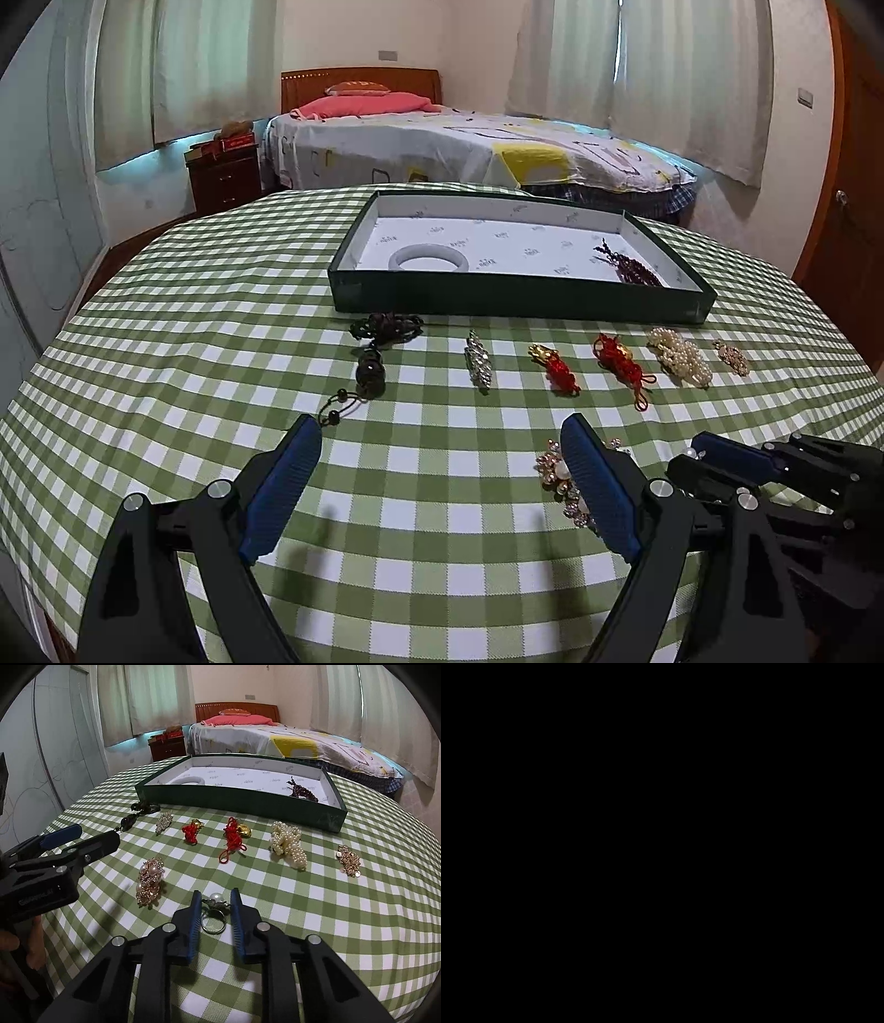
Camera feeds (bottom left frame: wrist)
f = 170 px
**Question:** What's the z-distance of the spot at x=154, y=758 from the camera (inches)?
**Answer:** 72.3

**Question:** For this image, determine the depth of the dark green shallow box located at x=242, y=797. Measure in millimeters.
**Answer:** 201

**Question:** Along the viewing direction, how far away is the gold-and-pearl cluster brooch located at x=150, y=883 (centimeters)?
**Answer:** 13.5

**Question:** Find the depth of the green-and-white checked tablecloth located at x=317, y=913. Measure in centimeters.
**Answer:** 11.3

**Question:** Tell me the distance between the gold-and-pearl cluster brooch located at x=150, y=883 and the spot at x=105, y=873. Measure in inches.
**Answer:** 3.1

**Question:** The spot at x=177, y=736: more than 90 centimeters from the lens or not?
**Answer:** yes

